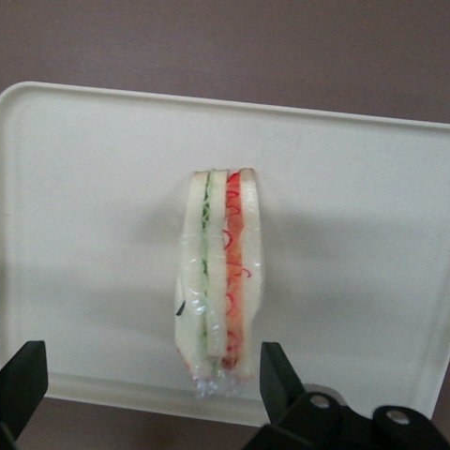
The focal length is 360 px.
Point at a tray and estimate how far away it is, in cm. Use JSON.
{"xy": [69, 187], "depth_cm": 29.0}
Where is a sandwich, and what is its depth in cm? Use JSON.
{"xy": [218, 277], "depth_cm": 23.3}
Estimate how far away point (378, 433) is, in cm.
9.4
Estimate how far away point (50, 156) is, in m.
0.286
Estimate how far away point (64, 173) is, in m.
0.288
